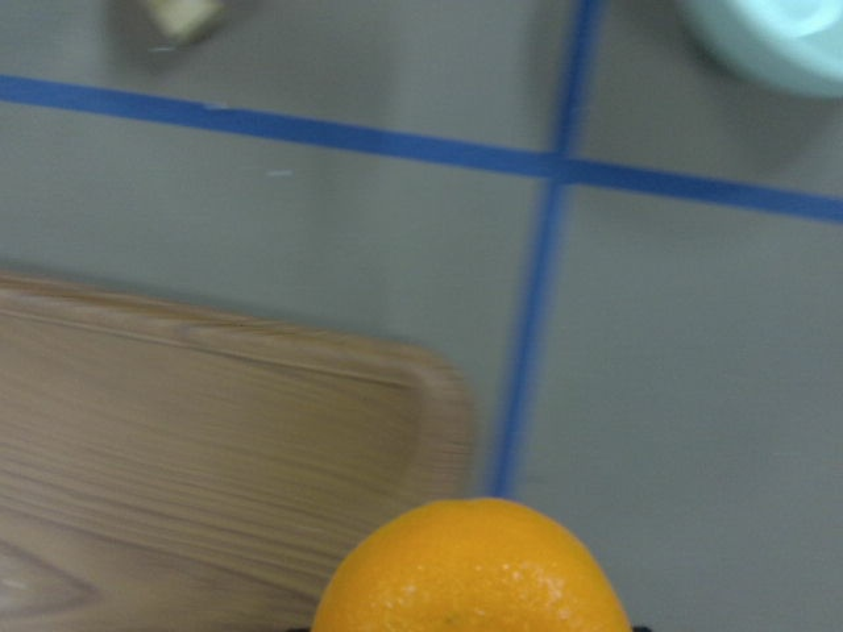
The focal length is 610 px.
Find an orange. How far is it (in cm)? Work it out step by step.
Location: (488, 565)
Edge pixels: (340, 565), (597, 565)
Apparent size = 597 - 340 = 257 px
Real size ≈ 5.6 cm
Depth = focal length · real size / apparent size = 610 · 5.6 / 257 = 13.3 cm
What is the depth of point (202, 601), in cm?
23.6
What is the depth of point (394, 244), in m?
0.255
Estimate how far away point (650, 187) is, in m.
0.260
